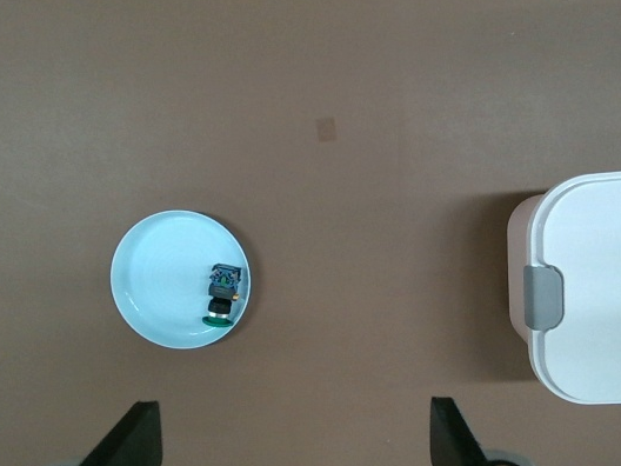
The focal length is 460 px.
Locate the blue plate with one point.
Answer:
[159, 287]

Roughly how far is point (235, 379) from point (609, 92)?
62.0 centimetres

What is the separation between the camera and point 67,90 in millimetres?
602

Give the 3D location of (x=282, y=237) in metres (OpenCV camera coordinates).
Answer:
(-0.036, 0.005, 0.606)

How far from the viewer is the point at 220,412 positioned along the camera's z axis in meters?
0.636

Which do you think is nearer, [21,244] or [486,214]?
[486,214]

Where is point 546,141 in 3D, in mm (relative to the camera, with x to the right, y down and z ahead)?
(304, -118, 575)

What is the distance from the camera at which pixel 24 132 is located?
611 mm

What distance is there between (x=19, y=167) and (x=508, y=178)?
64.6cm

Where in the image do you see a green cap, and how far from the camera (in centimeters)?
[222,294], 58.8 centimeters

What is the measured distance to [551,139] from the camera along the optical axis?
0.574m

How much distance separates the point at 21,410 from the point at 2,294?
0.167 metres

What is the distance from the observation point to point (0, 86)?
1.989 feet

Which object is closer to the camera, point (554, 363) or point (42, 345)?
point (554, 363)

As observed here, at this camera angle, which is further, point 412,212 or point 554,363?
point 412,212

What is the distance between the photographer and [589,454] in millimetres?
613

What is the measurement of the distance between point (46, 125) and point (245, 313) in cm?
36.1

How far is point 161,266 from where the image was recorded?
2.028ft

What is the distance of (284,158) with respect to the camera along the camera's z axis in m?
0.596
